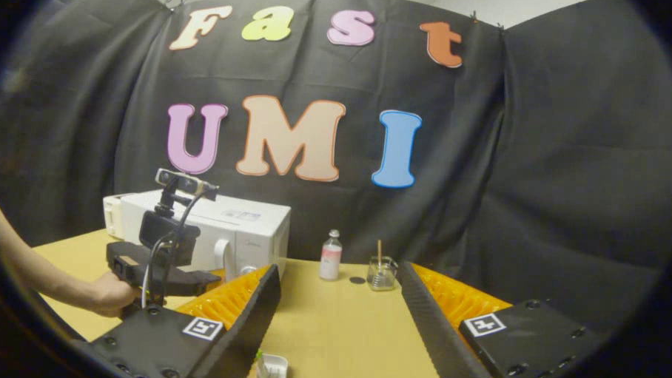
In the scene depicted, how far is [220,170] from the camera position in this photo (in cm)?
80.0

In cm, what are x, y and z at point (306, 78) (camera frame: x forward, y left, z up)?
(75.9, 10.8, 44.9)

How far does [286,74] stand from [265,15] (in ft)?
1.252

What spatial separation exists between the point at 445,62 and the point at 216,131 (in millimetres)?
944

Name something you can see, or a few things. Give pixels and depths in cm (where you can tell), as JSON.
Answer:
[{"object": "small white bottle", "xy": [329, 255], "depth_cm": 71.7}, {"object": "microwave", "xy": [228, 232], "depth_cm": 46.2}, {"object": "wooden table", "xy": [339, 333], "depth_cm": 46.3}, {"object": "glass holder", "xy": [381, 273]}]

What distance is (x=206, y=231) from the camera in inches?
18.05

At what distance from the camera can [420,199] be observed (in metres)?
0.837

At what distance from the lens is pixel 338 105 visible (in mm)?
775

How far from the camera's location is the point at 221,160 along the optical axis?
79.4 cm

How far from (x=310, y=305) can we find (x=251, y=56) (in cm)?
98.0

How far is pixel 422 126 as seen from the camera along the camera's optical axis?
79.8cm

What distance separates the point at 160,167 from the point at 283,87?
0.608 metres

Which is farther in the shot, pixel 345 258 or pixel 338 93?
pixel 345 258

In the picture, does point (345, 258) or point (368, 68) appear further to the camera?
point (345, 258)

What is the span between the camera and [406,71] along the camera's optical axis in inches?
29.77

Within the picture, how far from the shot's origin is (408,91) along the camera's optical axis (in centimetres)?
77.3

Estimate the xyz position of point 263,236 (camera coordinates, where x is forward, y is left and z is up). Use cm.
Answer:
(46.4, 14.8, -11.3)
